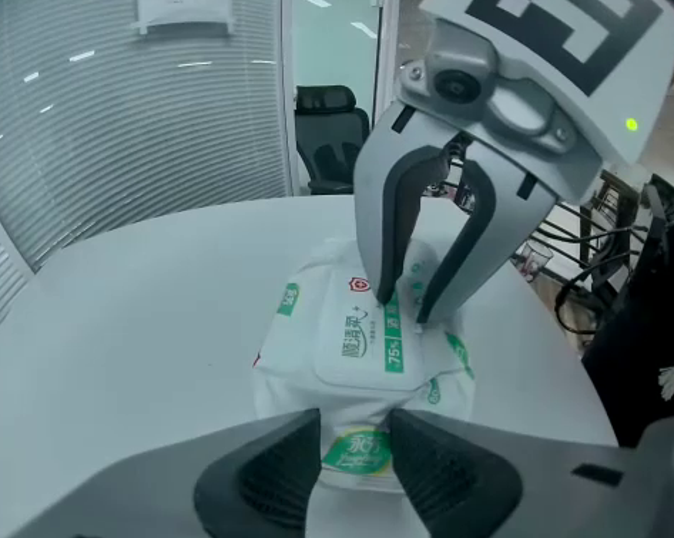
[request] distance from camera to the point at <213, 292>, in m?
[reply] 0.205 m
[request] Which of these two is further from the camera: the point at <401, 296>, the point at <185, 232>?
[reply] the point at <185, 232>
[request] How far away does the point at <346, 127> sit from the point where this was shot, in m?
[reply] 1.167 m
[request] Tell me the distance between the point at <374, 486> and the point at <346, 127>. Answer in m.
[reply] 1.441 m
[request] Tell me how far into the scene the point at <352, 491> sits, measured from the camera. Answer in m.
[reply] 0.079 m
